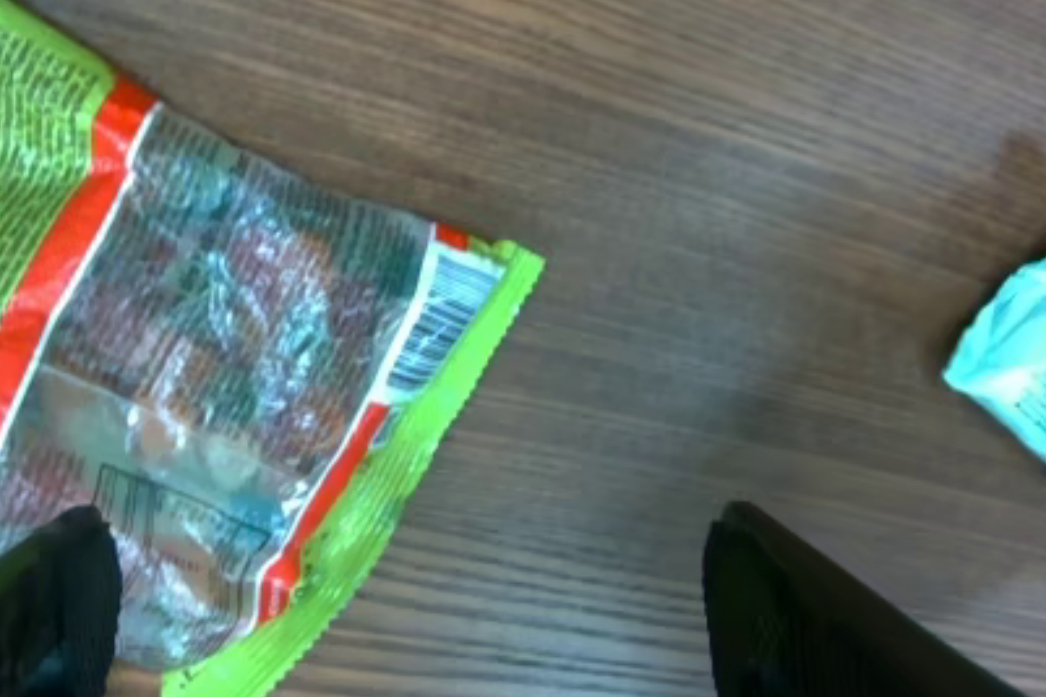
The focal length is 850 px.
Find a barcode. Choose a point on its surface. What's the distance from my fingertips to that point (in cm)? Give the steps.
Where the fingertips would meet: at (409, 552), depth ≈ 9.5 cm
Barcode: at (463, 275), depth ≈ 18.9 cm
Forward = object depth - fingertip depth = 18.9 - 9.5 = 9.4 cm
Right of the fingertips ≈ 1.1 cm
Down from the fingertips ≈ -2.9 cm
Total distance = √(forward² + right² + down²) = √(9.4² + 1.1² + (-2.9)²) = 9.9 cm
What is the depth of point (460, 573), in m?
0.234
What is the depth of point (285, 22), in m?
0.191
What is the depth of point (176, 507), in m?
0.174
